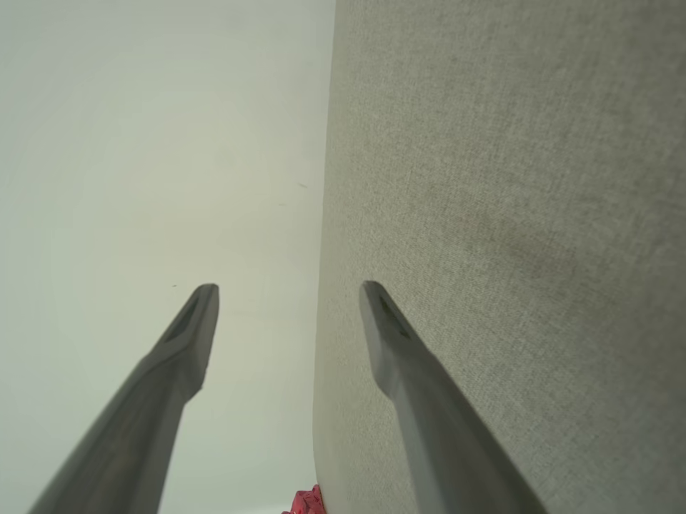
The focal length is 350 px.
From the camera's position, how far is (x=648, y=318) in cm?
10.1

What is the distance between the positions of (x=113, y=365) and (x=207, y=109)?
22.66 inches

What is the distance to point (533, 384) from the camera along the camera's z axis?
0.444 feet

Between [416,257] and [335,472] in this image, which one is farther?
[335,472]

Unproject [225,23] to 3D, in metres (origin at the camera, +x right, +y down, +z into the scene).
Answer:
(-0.159, -0.317, 0.473)

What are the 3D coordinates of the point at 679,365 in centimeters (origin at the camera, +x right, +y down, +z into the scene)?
(8.8, 2.9, 9.4)

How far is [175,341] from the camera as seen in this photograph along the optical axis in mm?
82

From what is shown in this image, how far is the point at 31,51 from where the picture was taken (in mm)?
426

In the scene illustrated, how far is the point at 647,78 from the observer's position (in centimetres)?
9.7

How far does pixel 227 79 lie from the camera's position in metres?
0.505

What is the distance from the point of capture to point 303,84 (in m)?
0.533

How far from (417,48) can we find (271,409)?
0.868 metres

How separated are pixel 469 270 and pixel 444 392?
10.1 centimetres

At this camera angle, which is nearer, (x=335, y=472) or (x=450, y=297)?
(x=450, y=297)

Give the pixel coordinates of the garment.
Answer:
[309,502]

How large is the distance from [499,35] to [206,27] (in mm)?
469

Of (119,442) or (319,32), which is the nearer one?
(119,442)

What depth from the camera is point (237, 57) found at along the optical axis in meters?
0.495
